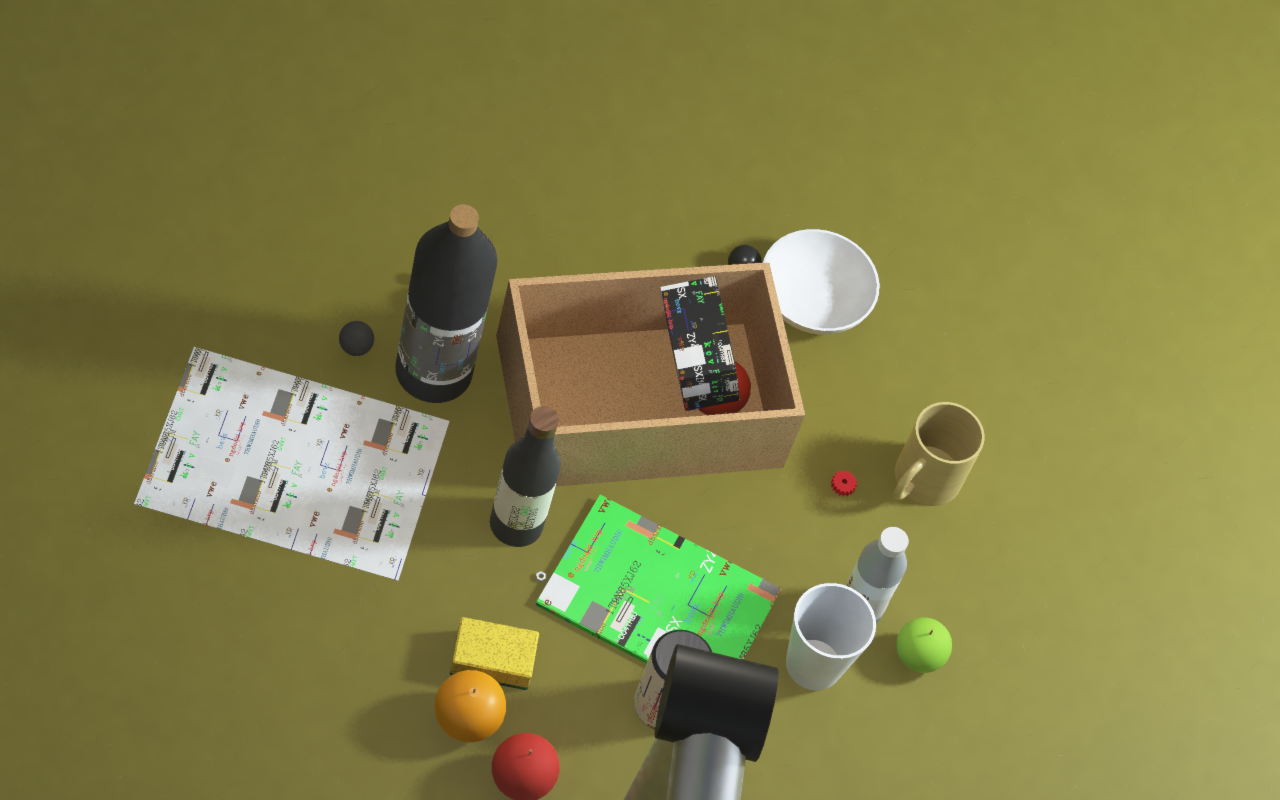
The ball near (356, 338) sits 333 cm from the camera.
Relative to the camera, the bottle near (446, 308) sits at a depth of 318 cm.
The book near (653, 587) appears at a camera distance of 326 cm.
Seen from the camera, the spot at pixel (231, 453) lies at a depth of 327 cm.
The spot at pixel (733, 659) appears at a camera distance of 244 cm.
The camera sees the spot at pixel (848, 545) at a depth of 334 cm.
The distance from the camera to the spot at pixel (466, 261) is 313 cm.
